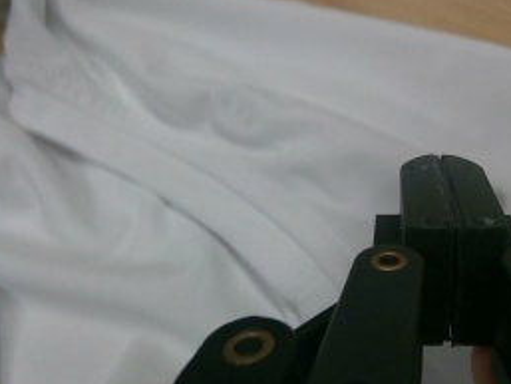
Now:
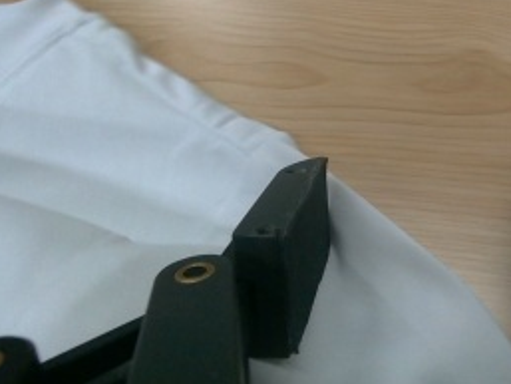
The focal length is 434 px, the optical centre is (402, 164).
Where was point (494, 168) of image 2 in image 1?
out of view
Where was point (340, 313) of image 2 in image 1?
out of view
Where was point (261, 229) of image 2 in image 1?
on the gripper
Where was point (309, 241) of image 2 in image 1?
on the gripper
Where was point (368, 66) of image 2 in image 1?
out of view
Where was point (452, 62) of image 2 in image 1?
out of view
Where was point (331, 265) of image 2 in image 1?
out of view
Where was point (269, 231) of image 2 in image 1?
on the gripper
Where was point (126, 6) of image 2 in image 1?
out of view
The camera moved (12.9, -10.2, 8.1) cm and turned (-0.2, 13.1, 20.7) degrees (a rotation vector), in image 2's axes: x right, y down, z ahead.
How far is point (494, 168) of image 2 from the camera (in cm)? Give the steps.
In image 1: out of view, so can't triangulate
Depth ≈ 12.0 cm
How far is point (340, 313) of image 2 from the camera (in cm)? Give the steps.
In image 1: out of view, so can't triangulate
Depth ≈ 8.6 cm
